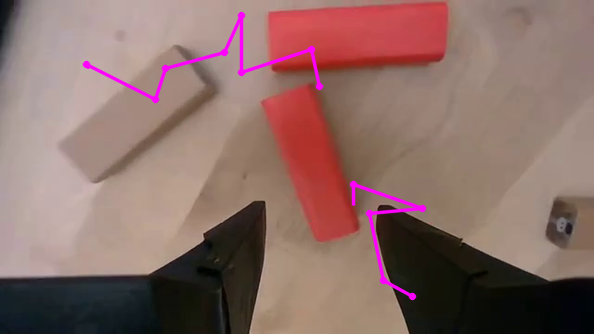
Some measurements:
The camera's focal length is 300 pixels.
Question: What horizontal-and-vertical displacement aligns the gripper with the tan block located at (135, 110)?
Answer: Shift 8.5 centimeters to the left and 3.4 centimeters up.

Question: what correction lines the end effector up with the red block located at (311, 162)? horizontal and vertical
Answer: Translate 0.5 centimeters to the left and 1.0 centimeters up.

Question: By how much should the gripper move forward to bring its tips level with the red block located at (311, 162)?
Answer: Looks like 3.7 centimeters.

